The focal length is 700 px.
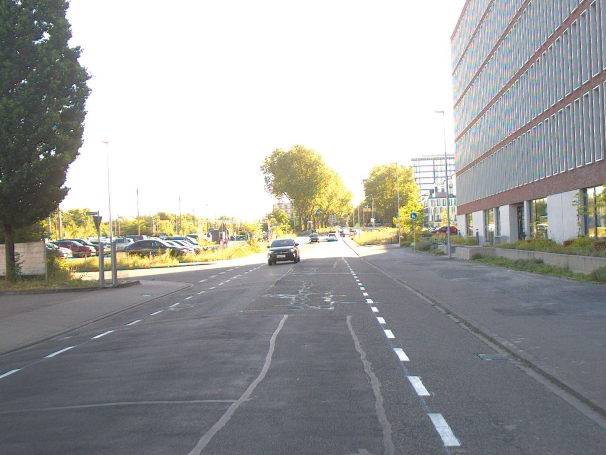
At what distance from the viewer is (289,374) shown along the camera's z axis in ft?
25.1

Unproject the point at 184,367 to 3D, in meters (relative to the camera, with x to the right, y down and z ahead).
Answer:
(-1.35, 1.53, 8.11)

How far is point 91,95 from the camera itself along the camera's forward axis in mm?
28209

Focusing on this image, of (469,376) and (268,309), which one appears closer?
(469,376)

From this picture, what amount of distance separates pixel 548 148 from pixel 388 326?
28476 millimetres

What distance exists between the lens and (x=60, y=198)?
27197 mm

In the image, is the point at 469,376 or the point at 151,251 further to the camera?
the point at 151,251

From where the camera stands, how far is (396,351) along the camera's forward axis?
922cm

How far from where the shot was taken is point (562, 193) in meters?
34.4

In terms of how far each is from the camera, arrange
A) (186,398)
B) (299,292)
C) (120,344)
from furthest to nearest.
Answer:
(299,292)
(120,344)
(186,398)

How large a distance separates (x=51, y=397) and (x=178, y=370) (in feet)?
4.37

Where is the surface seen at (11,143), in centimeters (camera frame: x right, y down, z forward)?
(-1028, -283, 2561)

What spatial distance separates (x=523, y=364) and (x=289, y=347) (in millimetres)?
3057

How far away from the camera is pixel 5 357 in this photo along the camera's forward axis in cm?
1174

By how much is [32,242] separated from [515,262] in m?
21.5

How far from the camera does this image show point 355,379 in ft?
24.3

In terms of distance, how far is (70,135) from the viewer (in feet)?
88.7

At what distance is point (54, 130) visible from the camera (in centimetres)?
2647

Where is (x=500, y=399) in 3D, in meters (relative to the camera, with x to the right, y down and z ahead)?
(1.88, 1.56, 6.53)

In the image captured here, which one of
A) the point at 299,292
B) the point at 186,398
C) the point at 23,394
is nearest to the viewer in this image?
the point at 186,398

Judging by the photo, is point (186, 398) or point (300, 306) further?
point (300, 306)

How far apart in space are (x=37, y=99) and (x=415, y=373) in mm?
22368

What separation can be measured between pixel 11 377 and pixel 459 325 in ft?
22.7
